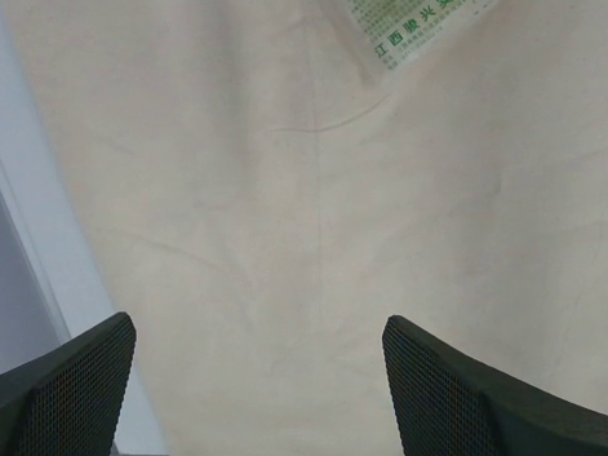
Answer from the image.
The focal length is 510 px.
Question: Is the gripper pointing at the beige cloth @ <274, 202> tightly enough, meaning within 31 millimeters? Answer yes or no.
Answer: no

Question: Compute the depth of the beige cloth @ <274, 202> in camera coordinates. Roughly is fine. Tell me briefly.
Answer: The distance from the camera to the beige cloth @ <274, 202> is 286 millimeters.

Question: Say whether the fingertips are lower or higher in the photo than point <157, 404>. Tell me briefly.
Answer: The fingertips are higher in the photo.

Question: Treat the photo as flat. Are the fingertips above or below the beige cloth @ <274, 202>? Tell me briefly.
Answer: The fingertips appear below the beige cloth @ <274, 202> in the photo.

